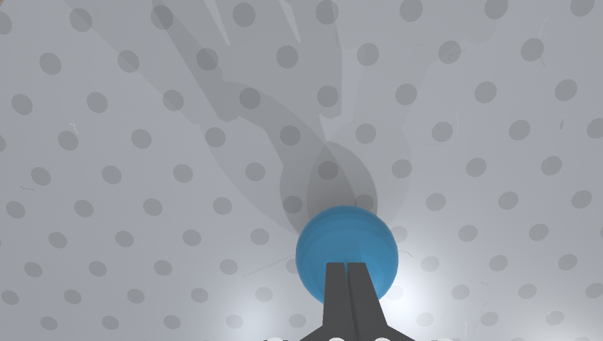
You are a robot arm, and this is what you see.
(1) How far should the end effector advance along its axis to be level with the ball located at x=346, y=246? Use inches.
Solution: 0.2 in
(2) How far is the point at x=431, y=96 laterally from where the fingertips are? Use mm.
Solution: right by 36 mm
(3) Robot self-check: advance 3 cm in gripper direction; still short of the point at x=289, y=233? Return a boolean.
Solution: true
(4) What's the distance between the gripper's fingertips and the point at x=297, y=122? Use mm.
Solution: 69 mm
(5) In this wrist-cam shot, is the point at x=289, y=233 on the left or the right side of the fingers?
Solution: left
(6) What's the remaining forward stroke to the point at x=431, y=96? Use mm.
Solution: 42 mm
